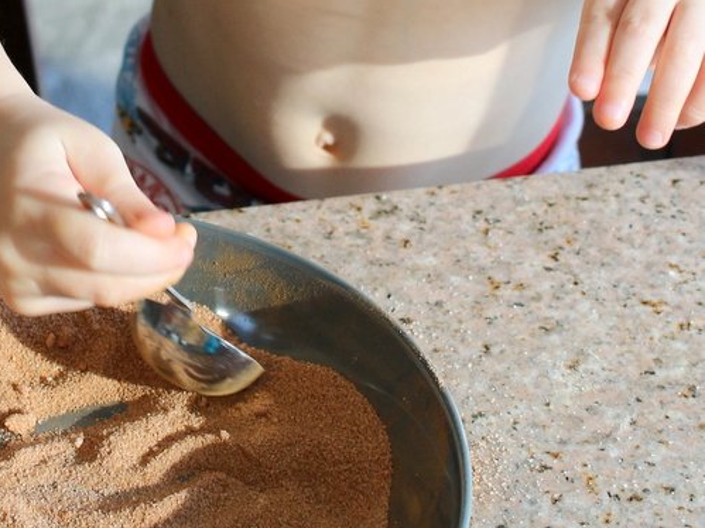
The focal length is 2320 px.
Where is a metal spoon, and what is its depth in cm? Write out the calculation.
Position in the image: (182, 335)
Endpoints: (78, 195), (228, 393)
Apparent span = √((228 - 78)² + (393 - 195)²) = 248 px
Actual span ≈ 9.0 cm
Distance = focal length · actual span / apparent span = 2320 · 9.0 / 248 = 84.2 cm
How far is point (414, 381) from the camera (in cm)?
80.2
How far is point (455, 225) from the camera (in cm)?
91.4
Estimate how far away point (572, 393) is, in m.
0.84
